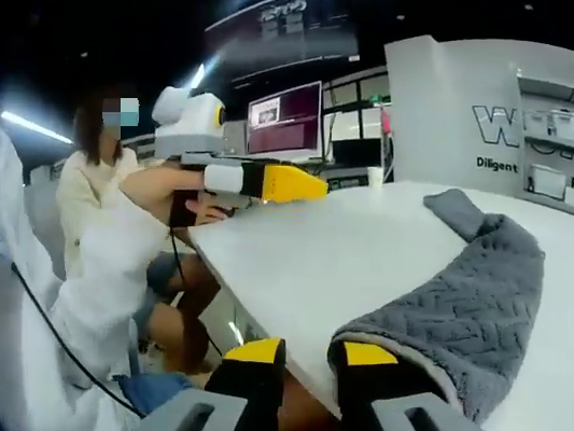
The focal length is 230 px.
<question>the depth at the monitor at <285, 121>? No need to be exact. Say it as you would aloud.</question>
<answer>twenty-eight inches</answer>
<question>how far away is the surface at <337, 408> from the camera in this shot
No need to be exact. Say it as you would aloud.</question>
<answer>four inches</answer>
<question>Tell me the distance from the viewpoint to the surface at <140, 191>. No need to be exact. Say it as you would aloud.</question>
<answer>seven inches</answer>
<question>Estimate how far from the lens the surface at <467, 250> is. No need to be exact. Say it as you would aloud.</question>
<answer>nine inches</answer>
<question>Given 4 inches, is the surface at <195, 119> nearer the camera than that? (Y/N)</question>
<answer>N</answer>
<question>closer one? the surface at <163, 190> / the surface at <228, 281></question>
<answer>the surface at <163, 190></answer>
